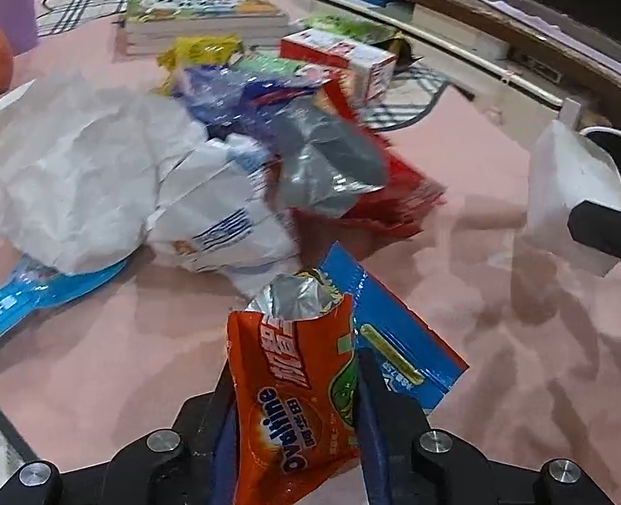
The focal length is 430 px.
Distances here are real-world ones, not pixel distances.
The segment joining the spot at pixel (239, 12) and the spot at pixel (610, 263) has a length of 39 centimeters.
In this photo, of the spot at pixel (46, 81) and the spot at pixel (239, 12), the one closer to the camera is the spot at pixel (46, 81).
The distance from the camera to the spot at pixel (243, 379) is 9 centimeters.
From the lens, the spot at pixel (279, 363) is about 9 centimeters away.
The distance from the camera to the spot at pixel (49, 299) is 15 centimeters.
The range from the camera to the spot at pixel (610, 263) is 16 centimeters.
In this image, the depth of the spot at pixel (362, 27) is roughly 38 centimeters.
